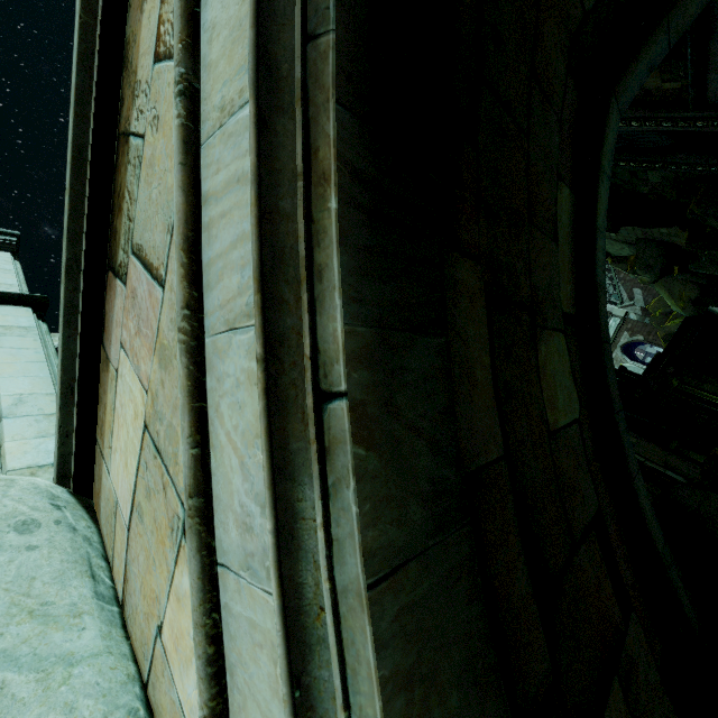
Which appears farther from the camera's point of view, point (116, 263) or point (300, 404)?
point (116, 263)

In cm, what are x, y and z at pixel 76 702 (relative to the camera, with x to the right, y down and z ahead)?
(-124, 151, 158)

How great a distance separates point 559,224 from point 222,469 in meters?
3.04

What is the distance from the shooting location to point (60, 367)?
8.19ft

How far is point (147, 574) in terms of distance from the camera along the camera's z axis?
1.80 metres

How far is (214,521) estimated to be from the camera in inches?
40.6

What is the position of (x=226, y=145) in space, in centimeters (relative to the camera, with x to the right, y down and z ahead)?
(-37, -59, 99)

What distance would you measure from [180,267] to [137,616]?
1.96 m

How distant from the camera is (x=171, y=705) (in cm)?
158

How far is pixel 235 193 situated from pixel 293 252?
0.80 feet

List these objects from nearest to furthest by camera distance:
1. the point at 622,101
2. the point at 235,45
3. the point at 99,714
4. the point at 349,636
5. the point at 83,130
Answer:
the point at 349,636, the point at 235,45, the point at 99,714, the point at 83,130, the point at 622,101

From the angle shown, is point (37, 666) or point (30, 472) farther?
point (30, 472)

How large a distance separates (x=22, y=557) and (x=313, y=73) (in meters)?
2.73

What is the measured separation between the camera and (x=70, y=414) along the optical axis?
255cm

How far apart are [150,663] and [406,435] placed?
1.89m

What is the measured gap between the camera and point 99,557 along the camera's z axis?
2283mm

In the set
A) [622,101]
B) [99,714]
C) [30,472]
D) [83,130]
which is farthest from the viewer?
[622,101]

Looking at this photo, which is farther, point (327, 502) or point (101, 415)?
point (101, 415)

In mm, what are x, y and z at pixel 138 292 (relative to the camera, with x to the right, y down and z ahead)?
(-1180, -357, 1921)

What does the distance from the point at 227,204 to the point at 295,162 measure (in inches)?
9.0

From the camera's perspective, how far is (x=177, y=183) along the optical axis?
108cm

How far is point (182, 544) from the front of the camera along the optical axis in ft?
4.92

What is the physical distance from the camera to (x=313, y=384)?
864 mm
